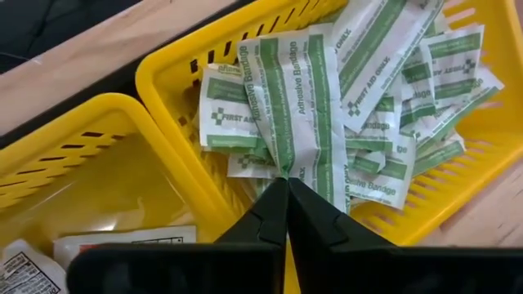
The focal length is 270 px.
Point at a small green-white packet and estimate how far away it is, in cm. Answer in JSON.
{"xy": [454, 47], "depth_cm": 12.0}
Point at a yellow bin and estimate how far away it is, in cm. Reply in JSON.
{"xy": [447, 186], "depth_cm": 13.0}
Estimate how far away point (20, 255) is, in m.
0.116
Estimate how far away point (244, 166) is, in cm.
11.7
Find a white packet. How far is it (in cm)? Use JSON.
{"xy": [378, 39], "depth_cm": 11.3}
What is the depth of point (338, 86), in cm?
10.7
